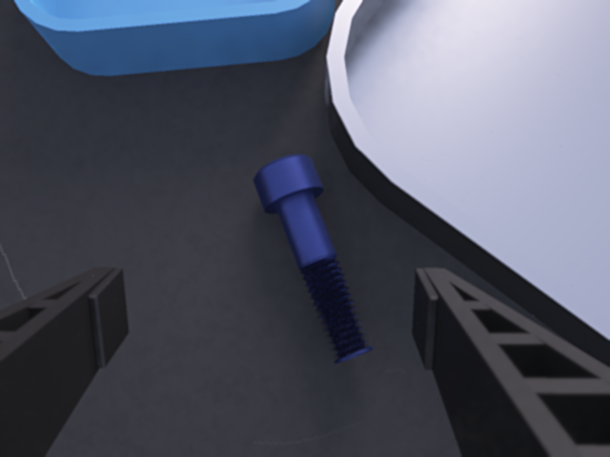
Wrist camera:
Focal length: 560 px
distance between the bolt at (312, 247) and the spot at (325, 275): 9 millimeters
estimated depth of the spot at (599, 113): 176 millimeters
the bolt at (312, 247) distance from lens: 155 millimeters
